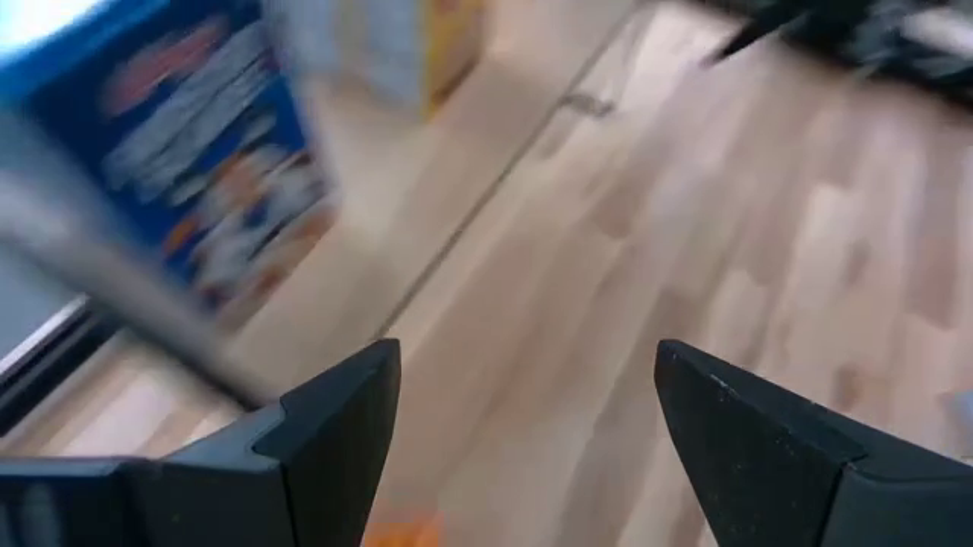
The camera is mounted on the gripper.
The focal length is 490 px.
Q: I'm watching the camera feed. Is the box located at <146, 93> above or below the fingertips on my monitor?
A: above
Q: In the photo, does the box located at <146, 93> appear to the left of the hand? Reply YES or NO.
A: YES
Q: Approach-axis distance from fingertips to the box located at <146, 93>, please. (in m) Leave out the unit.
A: 0.028
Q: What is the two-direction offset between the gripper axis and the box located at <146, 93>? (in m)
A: left 0.093, up 0.057
